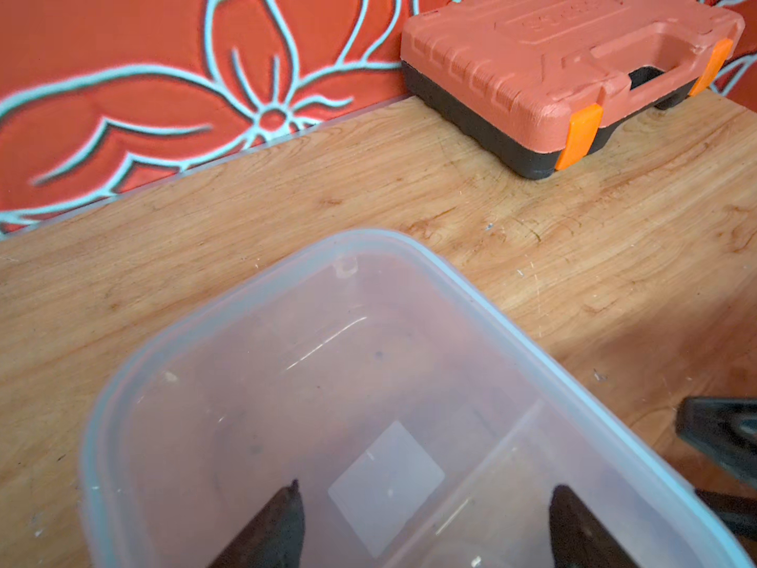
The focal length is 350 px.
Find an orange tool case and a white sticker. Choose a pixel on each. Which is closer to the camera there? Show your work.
Orange tool case: pixel (536, 73), depth: about 26.2 cm
White sticker: pixel (392, 478), depth: about 16.7 cm
Depths: 16.7 < 26.2
Closer to the camera: white sticker
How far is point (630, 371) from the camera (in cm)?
19.7
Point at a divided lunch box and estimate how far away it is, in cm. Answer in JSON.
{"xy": [350, 377], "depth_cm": 19.4}
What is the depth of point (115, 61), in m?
0.246
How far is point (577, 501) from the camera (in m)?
0.085
